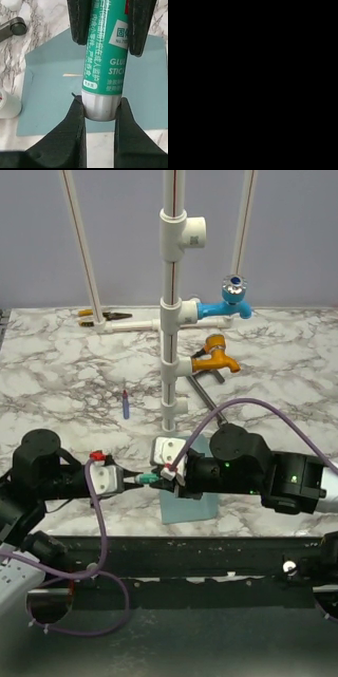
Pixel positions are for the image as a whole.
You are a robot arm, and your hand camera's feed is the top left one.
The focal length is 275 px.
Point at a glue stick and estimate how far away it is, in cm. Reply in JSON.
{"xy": [108, 38], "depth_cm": 11.5}
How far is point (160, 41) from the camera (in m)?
0.396
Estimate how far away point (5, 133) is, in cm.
39.8
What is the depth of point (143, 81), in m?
0.377
